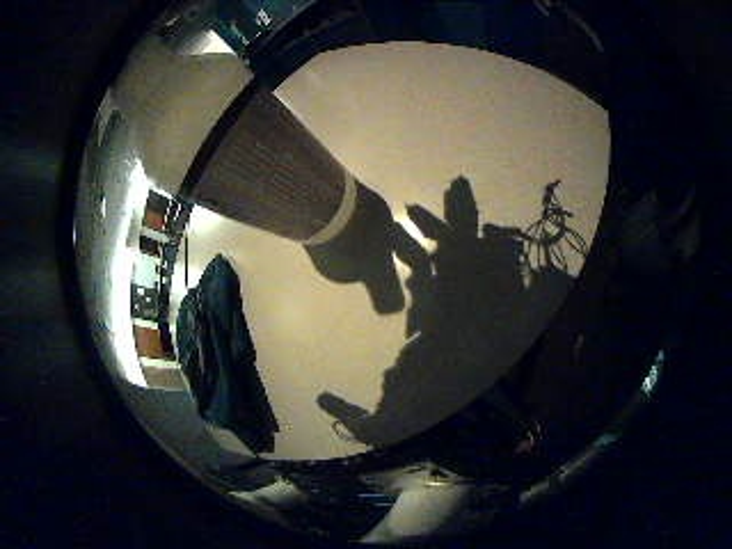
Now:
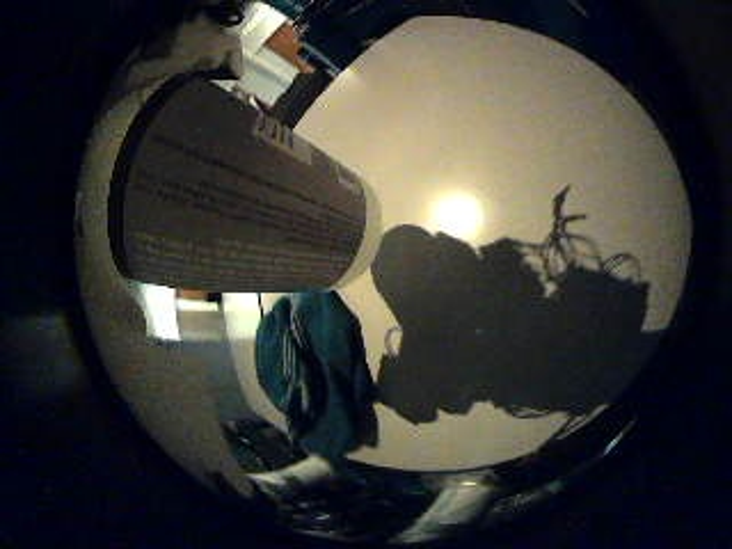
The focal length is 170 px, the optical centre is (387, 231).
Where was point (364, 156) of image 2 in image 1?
hidden
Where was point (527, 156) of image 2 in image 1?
[337, 126]
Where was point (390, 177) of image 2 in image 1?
hidden
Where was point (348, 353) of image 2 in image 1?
[226, 305]
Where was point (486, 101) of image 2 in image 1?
[325, 105]
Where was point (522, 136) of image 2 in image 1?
[338, 116]
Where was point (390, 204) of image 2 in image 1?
hidden
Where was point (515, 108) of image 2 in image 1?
[341, 101]
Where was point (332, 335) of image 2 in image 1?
[216, 287]
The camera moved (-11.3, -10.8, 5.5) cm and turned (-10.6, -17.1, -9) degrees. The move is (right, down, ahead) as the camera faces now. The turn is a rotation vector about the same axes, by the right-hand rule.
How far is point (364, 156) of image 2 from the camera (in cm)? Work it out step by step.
In image 1: hidden, so can't triangulate
Depth ≈ 23.6 cm
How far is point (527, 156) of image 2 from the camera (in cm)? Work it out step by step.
In image 1: (337, 126)
Lens distortion: too large to triangulate
Depth ≈ 12.0 cm
